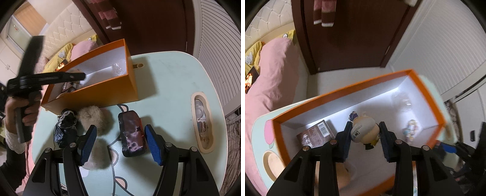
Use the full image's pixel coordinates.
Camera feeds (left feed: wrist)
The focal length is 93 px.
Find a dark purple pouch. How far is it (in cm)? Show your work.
Pixel: (131, 134)
Edges: (119, 135), (143, 130)
Apparent size = √((143 − 119)² + (135 − 130)²) = 25 px
Actual size ≈ 3.1 cm
Depth = focal length × actual size ÷ apparent size = 93 × 3.1 ÷ 25 = 11.5 cm
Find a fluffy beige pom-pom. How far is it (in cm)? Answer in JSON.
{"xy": [93, 117], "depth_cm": 15.1}
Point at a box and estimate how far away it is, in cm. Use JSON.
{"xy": [97, 93], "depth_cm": 14.8}
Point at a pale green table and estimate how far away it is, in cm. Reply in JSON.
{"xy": [173, 78], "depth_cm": 16.2}
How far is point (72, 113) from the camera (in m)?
0.16
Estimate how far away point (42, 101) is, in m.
0.19
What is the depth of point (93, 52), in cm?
20.1
